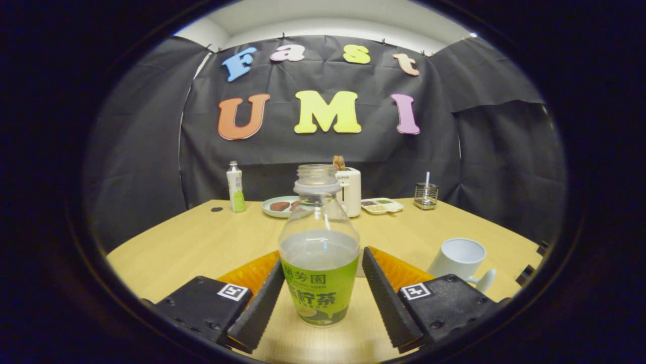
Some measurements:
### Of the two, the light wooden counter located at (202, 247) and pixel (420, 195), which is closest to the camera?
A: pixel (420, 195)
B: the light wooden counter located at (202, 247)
B: the light wooden counter located at (202, 247)

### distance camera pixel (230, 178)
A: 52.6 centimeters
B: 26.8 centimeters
A: 52.6 centimeters

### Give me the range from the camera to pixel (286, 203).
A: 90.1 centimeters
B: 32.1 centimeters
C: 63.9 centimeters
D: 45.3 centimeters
C: 63.9 centimeters

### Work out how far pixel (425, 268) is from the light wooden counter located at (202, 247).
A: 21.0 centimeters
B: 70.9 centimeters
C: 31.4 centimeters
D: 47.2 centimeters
D: 47.2 centimeters

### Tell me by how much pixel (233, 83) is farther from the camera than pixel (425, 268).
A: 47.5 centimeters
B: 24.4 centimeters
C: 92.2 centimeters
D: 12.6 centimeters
A: 47.5 centimeters

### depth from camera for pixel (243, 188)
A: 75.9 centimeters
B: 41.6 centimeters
A: 75.9 centimeters

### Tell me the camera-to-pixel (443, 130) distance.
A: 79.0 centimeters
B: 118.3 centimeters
A: 79.0 centimeters

